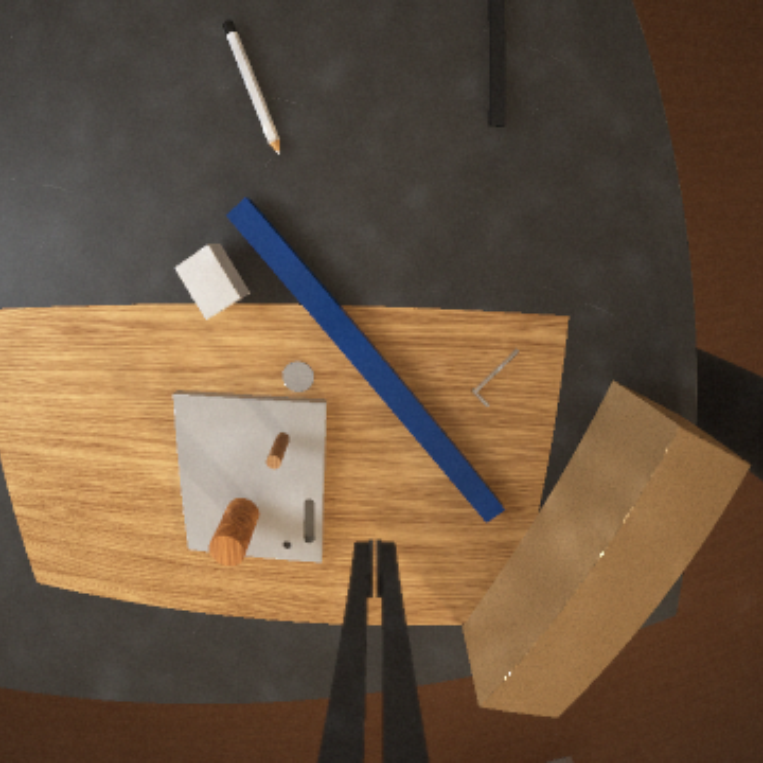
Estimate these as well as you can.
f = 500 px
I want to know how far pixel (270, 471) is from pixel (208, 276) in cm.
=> 14.3
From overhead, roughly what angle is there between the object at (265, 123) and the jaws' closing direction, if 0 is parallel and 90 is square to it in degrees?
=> 70
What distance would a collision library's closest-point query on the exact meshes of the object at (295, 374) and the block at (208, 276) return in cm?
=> 5.4
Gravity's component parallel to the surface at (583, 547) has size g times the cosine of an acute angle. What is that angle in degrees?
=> 0
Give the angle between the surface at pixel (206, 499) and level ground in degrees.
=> 0
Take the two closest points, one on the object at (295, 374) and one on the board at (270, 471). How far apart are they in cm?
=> 0.4
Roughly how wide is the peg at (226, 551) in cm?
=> 2.5
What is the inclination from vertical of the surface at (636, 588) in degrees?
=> 90
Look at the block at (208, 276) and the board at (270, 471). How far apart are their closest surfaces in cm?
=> 5.6
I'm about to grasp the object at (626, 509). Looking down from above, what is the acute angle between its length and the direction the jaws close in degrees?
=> 67
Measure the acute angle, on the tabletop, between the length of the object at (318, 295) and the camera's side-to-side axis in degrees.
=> 51
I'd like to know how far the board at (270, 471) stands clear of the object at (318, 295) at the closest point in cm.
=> 3.1
